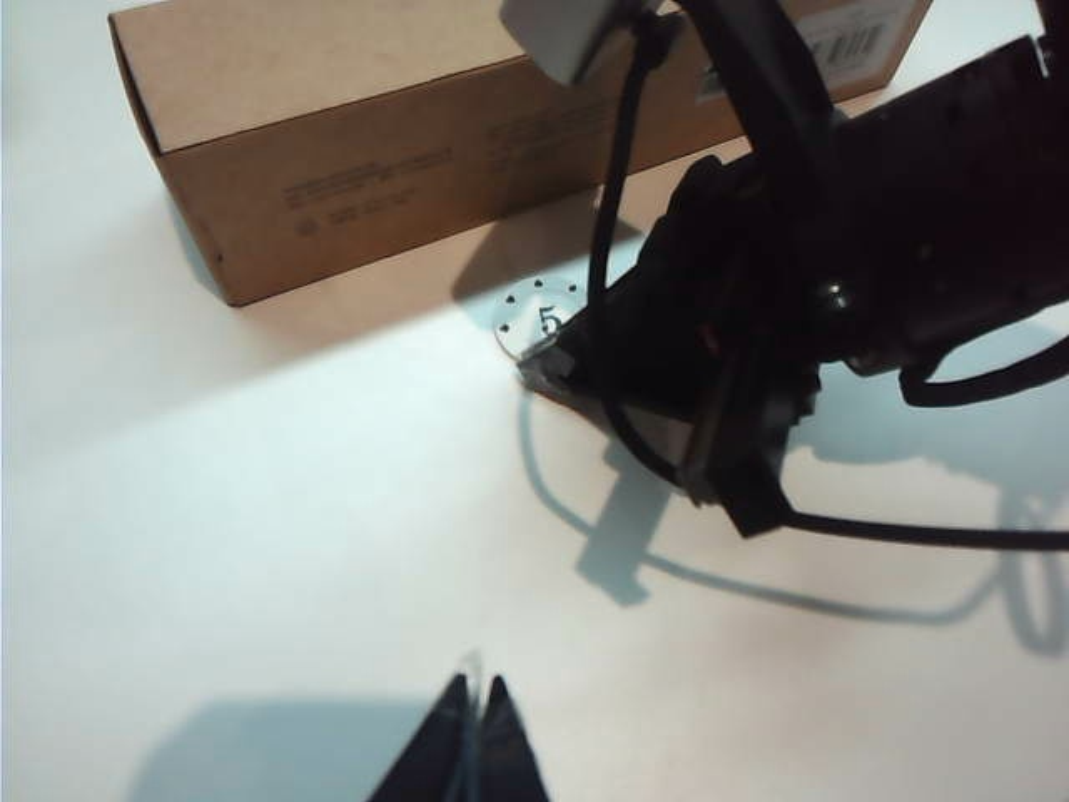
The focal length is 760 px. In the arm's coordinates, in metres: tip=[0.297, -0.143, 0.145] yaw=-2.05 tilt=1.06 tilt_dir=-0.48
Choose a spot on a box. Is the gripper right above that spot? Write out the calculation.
Box: at (328, 137)
Going straight down, the gripper lands at: (501, 794)
Gap right in the picture ≈ -0.056 m
Gap up in the picture ≈ 0.160 m
Picture right, in the arm's axes = (cos(yaw), sin(yaw)) = (cos(-2.05), sin(-2.05)) = (-0.461, -0.887)
Picture up, in the arm's axes = (-sin(yaw), cos(yaw)) = (0.887, -0.461)
Move = gap right × picture right + gap up × picture up = -0.056 × (-0.461, -0.887) + 0.160 × (0.887, -0.461) = (0.168, -0.024) m
Goal = tip + move = (0.297, -0.143) + (0.168, -0.024) = (0.465, -0.167) m
Length of the move = √(0.168² + (-0.024)²) = 0.170 m
Lined up (within 0.02 m)? 0.170 ≥ 0.02, so no
